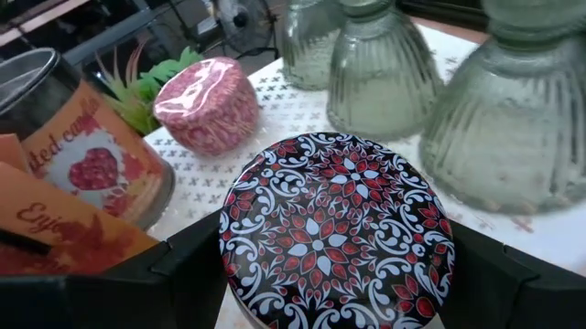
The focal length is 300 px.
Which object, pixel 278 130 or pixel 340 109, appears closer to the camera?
pixel 340 109

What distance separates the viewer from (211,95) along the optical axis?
0.173 meters

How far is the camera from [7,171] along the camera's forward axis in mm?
74

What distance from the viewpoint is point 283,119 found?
20.3 cm

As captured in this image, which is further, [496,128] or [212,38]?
[212,38]

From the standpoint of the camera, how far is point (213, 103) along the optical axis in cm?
16.9

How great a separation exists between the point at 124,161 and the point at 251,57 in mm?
2591

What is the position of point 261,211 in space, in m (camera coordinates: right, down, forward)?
(-0.009, 0.011, 0.075)

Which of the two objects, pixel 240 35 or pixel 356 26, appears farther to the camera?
pixel 240 35

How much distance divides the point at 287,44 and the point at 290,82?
0.027 m

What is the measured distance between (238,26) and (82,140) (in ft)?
8.260

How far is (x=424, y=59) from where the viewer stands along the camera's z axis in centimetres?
14.3

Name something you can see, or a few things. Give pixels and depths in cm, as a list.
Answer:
- labelled tin (81, 156): 13.9 cm
- pink candle (205, 103): 17.0 cm

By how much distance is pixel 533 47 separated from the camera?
0.090 meters

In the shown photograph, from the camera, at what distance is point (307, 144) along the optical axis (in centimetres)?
8.9

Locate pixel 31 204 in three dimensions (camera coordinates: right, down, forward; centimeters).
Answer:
(-6.8, 0.9, 7.5)

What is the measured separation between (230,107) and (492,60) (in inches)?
5.07

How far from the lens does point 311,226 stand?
0.237ft
